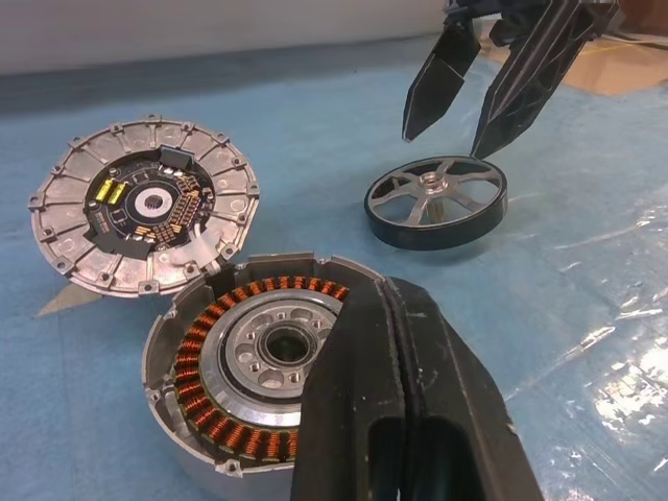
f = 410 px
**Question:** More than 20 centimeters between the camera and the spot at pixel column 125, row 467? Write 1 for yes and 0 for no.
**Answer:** 0

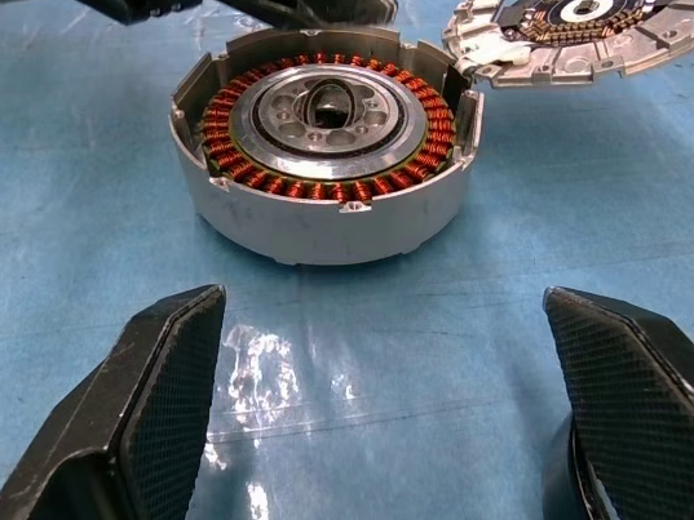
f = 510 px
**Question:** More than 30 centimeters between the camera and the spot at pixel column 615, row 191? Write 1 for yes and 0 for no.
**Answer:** 0

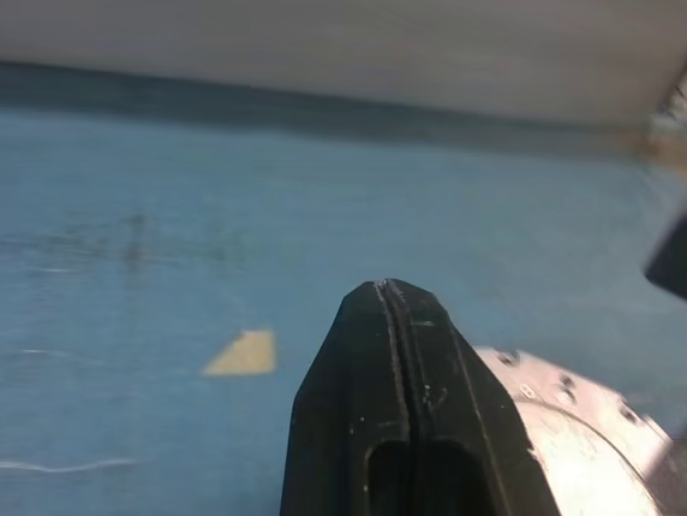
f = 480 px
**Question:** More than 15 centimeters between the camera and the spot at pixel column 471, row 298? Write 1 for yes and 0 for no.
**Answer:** 1

